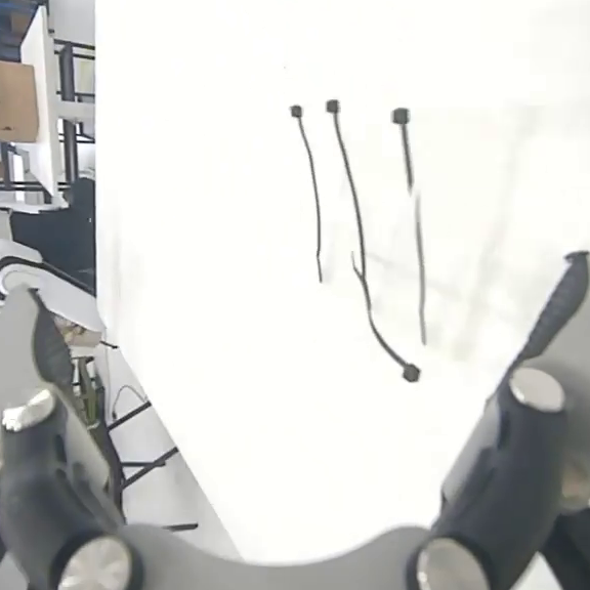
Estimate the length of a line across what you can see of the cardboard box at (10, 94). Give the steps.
Real span ≈ 28.0 cm
Endpoints: (10, 61), (10, 140)
Span in pixels = 140 - 61 = 79 px
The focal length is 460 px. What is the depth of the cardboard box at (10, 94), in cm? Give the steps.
Depth = focal length * real span / span in pixels = 460 * 28.0 / 79 = 163.0 cm
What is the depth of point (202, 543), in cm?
255.3
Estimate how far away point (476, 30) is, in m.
0.172
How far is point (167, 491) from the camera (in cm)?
296.3
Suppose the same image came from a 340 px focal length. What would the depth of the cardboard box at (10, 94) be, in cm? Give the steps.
Depth = focal length * real span / span in pixels = 340 * 28.0 / 79 = 120.5 cm
